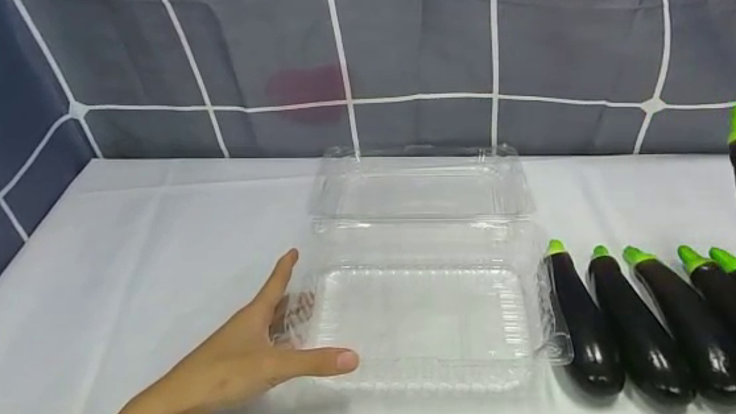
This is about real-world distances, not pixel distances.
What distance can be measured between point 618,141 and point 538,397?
345 mm

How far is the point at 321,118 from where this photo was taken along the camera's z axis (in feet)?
2.215

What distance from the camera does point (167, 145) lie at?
0.723m

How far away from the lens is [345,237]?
23.18 inches

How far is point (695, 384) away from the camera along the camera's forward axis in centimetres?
43.0

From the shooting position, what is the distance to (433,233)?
1.937ft

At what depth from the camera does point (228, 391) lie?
392 millimetres

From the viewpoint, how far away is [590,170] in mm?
670

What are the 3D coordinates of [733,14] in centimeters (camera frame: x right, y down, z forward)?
(34.3, -20.0, 54.3)

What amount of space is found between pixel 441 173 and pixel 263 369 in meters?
0.322

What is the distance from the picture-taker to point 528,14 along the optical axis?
54.0 cm

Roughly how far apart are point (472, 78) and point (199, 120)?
1.017ft

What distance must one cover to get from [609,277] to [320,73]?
355 millimetres

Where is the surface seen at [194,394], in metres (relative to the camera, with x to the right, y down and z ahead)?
(-0.104, 0.124, 0.385)

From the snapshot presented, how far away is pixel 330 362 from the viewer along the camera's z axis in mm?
417

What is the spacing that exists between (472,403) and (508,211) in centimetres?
22.9

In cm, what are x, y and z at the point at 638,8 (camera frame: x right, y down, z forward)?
(24.1, -19.5, 51.8)
